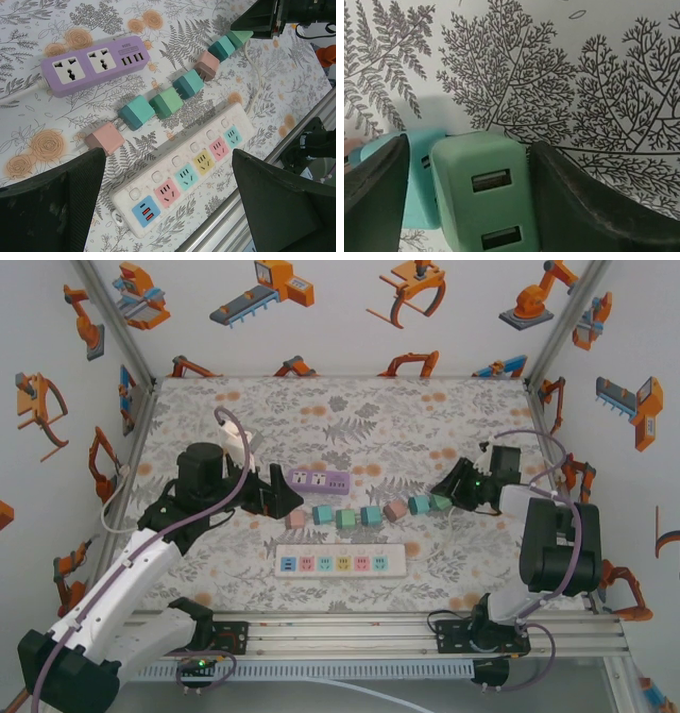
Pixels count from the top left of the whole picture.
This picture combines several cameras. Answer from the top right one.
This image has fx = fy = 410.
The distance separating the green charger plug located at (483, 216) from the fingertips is 2.7 centimeters.
